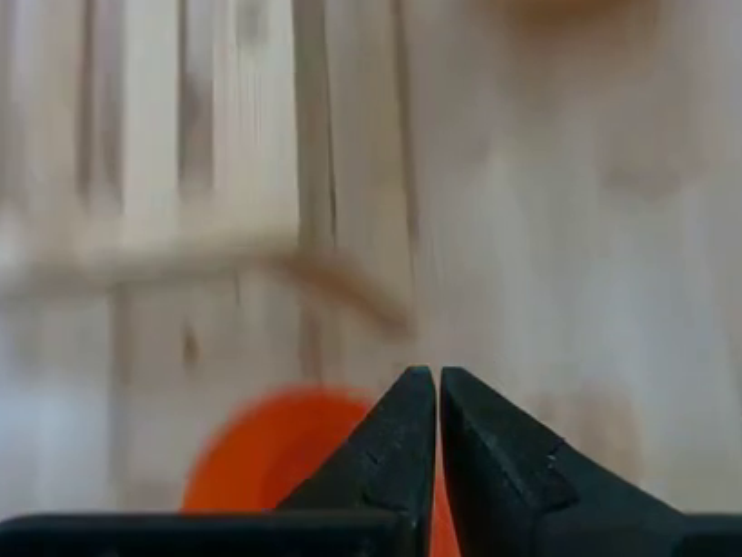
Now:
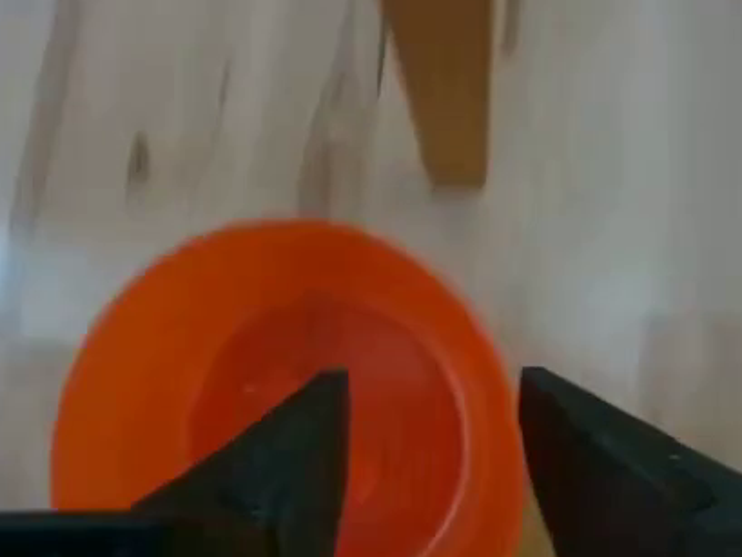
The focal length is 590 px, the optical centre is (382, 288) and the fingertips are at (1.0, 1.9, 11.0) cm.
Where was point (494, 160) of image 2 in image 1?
[421, 319]
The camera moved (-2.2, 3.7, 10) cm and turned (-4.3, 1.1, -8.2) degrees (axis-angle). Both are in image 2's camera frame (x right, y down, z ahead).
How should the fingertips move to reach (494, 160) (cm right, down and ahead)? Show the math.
Same point in image 1: (421, 319)
Lens distortion: small
Corrected for the turn = (421, 319) rotated by (4.3, -1.1, 8.2) degrees = (408, 279)
Shift in y = 279 - 160 = 119 px
Pixels from centre = 279 - 288 = -9 px
Depth = (focal length * move down - pixels from centre * move ahead) / shift = (590 * 3.7 - (-9) * 10) / 119 = (2183 - (-90)) / 119 = 2273 / 119 = 19.1 cm
Right of the camera = (x - centre x) * depth / focal length = (494 - 382) * 19.1 / 590 = 3.6 cm
Down from the camera = (y - centre y) * depth / focal length = (160 - 288) * 19.1 / 590 = -4.1 cm
From the fingertips = (right, down, depth) - fingertips = (3.6, -4.1, 19.1) - (1.0, 1.9, 11.0) = (2.6, -6.0, 8.1) cm
Would closing now pinch that exact spot? no
